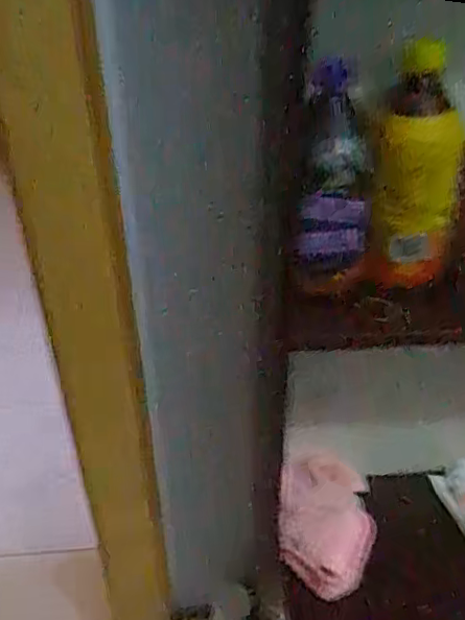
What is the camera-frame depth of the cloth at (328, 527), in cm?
77.5
